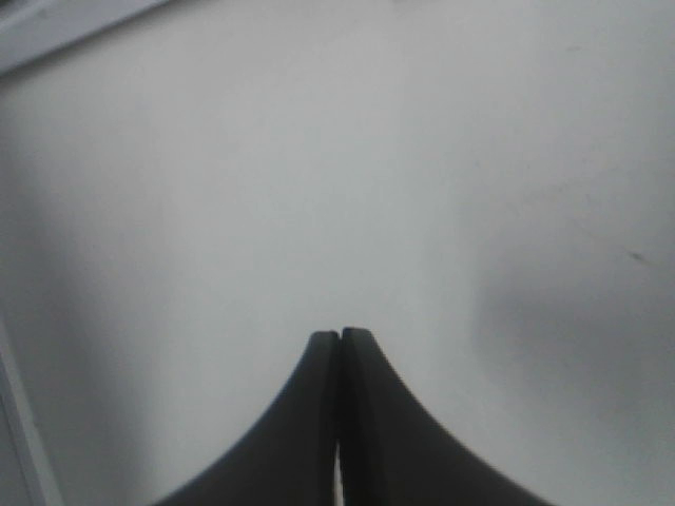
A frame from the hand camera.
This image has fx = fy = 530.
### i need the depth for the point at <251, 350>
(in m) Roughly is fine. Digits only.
0.23

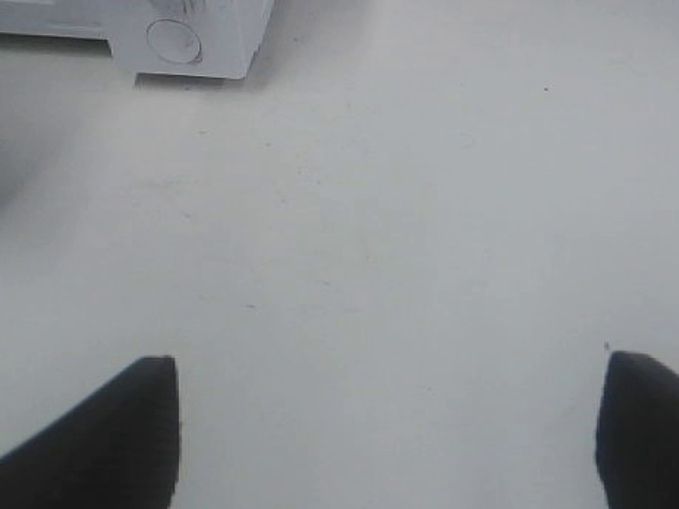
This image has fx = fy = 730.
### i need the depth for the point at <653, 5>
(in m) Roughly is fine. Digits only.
0.60

